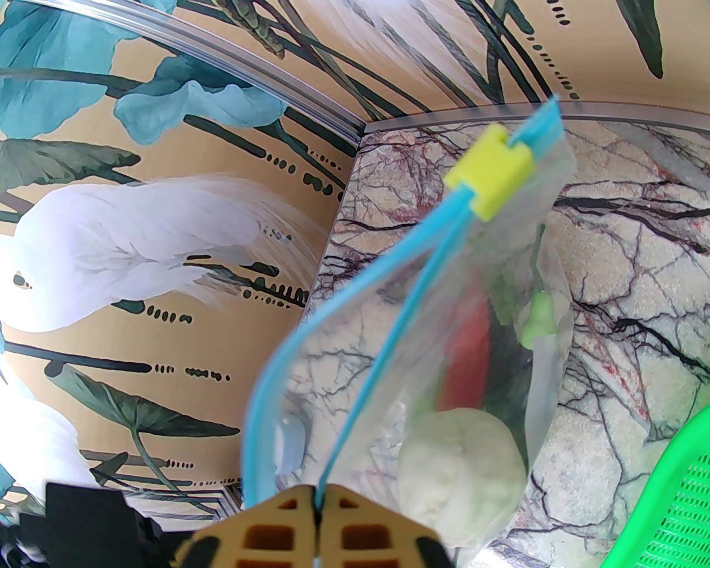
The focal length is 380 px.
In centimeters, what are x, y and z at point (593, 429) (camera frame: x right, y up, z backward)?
(22.7, -11.8, -22.4)

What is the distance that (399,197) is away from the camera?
47.9cm

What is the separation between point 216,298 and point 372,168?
1.014 feet

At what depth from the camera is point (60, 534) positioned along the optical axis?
0.232 feet

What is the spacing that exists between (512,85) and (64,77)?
0.59 metres

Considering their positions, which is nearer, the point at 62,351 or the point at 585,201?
the point at 585,201

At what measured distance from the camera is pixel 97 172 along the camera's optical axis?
16.74 inches

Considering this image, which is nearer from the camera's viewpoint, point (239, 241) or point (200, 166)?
point (200, 166)

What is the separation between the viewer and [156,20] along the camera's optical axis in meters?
0.38

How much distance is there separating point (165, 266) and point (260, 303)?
0.17 meters

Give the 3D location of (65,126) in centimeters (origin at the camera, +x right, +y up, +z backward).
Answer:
(-35.0, 22.2, -37.9)

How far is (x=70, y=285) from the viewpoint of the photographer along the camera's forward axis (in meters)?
0.43

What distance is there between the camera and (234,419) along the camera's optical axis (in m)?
0.63

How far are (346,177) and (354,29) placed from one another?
0.32m

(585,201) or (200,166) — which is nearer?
(585,201)

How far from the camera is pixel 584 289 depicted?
0.27m

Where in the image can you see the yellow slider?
[490, 171]

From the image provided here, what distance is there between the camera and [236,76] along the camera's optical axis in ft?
1.64
